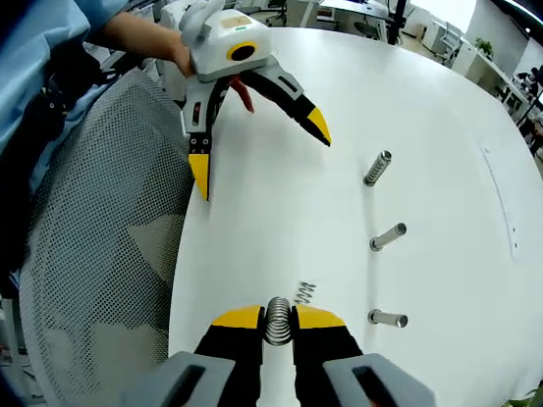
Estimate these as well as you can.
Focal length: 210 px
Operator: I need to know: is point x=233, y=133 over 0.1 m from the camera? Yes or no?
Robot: Yes
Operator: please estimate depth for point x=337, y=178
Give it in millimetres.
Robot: Approximately 250 mm.
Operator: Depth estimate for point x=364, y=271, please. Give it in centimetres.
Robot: Roughly 20 cm from the viewpoint.
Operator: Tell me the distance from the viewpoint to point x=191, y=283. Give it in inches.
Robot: Point x=191, y=283 sits about 8 in away.
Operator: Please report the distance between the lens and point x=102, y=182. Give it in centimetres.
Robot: Roughly 18 cm.
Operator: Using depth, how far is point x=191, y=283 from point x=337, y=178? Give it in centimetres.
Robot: Somewhere around 21 cm.
